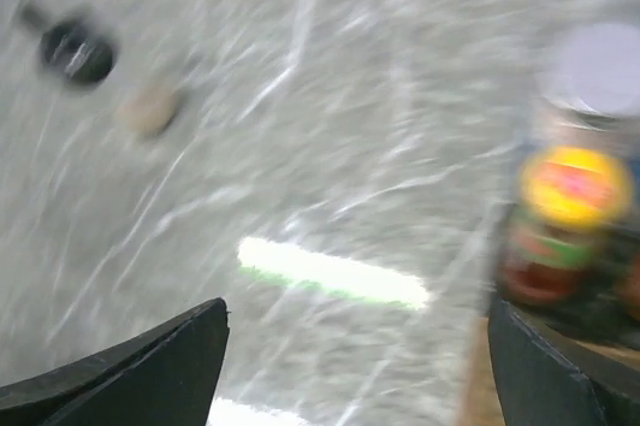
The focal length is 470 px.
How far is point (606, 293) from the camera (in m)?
0.353
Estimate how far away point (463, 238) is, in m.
0.389
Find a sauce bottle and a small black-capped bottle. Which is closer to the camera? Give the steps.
Sauce bottle: pixel (576, 189), depth ≈ 18.6 cm
Small black-capped bottle: pixel (75, 51), depth ≈ 38.9 cm
Depths: 18.6 < 38.9
Closer to the camera: sauce bottle
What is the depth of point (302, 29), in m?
0.479
